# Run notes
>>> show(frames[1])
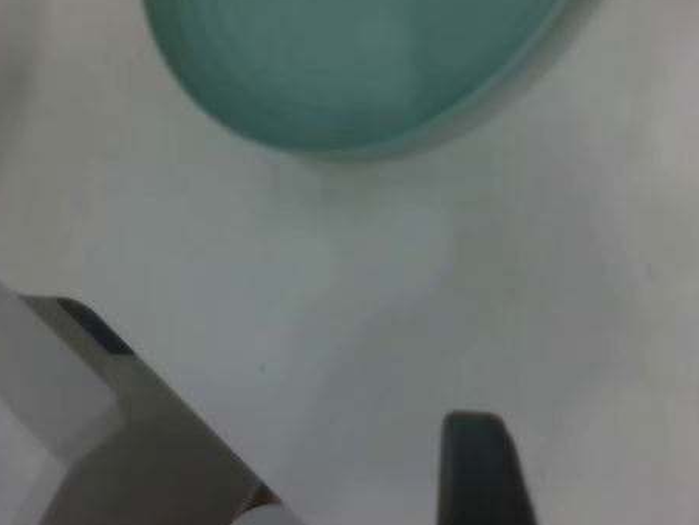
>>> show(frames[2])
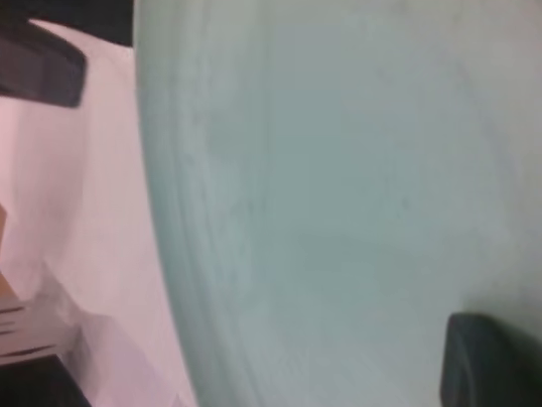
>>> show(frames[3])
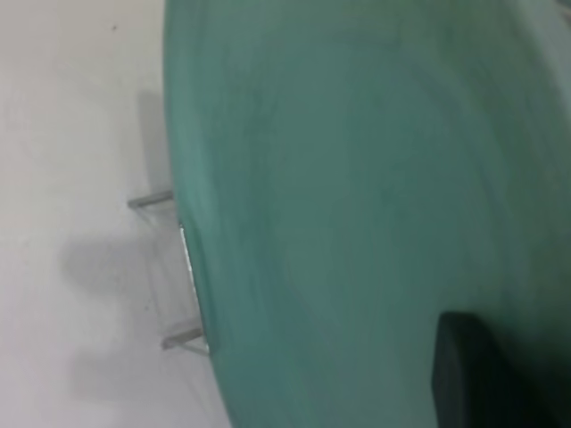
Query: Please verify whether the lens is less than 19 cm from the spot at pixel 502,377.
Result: Yes.
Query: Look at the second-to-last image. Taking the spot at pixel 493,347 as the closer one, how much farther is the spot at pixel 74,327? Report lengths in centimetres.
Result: About 111.5 cm.
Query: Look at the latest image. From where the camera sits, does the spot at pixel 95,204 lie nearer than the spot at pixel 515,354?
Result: No.
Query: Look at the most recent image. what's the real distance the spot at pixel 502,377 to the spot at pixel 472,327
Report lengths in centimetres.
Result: About 1.9 cm.
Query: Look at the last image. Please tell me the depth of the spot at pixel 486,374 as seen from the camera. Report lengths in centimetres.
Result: About 9.7 cm.
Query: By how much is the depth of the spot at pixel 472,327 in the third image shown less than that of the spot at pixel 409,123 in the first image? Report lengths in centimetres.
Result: 22.6 cm.
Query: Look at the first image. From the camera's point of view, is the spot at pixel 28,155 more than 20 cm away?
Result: Yes.
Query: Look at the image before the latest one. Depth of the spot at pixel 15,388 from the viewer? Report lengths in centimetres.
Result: About 114.7 cm.
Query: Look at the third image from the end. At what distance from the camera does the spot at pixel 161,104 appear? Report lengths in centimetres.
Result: About 40.7 cm.
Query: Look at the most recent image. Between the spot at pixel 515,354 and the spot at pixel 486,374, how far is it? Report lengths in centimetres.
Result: About 2.0 cm.
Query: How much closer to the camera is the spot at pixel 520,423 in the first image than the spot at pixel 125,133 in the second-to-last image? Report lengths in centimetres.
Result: 10.7 cm.
